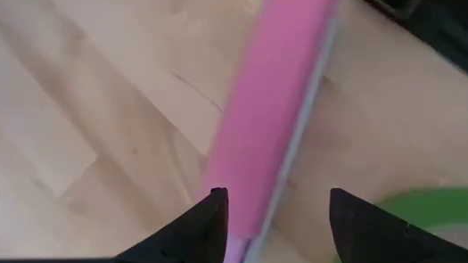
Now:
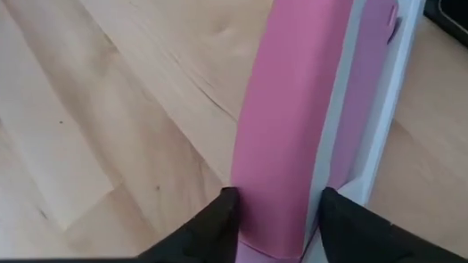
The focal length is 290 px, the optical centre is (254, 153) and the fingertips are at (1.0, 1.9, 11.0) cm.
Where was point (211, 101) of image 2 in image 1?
[174, 73]
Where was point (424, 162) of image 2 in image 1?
[352, 110]
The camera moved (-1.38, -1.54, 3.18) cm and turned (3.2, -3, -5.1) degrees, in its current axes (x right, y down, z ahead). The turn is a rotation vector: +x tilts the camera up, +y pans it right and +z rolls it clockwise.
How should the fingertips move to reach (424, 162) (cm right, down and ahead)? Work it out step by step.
In image 1: (352, 110)
Lens distortion: small
With the camera's turn undone = (352, 110) rotated by (-3.2, 3, 5.1) degrees = (371, 135)
Parallax in x = 371 − 424 = -53 px
Pixels from centre = 371 − 254 = 117 px
Depth = (focal length × move right − pixels from centre × move ahead) ÷ parallax = (290 × (-1.38) − 117 × 3.18) ÷ (-53) = (-400.2 − 372.06) ÷ (-53) = -772.26 ÷ (-53) = 14.6 cm
Right of the camera = (x − centre x) × depth ÷ focal length = (424 − 254) × 14.6 ÷ 290 = 8.6 cm
Down from the camera = (y − centre y) × depth ÷ focal length = (162 − 153) × 14.6 ÷ 290 = 0.5 cm
Offset = (right, down, depth) − fingertips = (8.6, 0.5, 14.6) − (1.0, 1.9, 11.0) = (7.6, -1.4, 3.6) cm
Is that point where the fingertips would close? no
